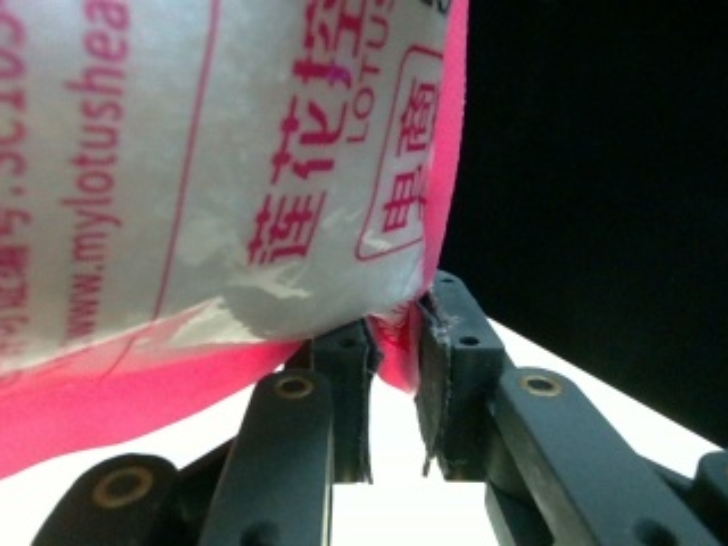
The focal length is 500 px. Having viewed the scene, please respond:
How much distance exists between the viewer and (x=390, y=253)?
0.084 m

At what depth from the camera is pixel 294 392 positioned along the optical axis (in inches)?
2.88

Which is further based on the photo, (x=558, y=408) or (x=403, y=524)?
(x=403, y=524)

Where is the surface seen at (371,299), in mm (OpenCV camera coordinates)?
(1, 5, 87)

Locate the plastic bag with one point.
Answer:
(149, 180)

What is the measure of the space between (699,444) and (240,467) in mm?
299

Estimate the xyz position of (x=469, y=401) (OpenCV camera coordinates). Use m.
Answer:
(0.017, 0.020, 0.079)

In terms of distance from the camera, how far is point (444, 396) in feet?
0.261

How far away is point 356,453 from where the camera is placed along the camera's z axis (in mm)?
82

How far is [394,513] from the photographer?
0.616 feet

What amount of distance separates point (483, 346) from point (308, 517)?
1.53 inches

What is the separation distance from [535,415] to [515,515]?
0.057ft

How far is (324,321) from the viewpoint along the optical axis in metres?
0.084

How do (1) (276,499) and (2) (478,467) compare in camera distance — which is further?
(2) (478,467)

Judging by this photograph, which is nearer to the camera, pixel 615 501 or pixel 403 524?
pixel 615 501

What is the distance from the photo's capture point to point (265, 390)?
7.1 cm

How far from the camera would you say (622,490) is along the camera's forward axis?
54 mm
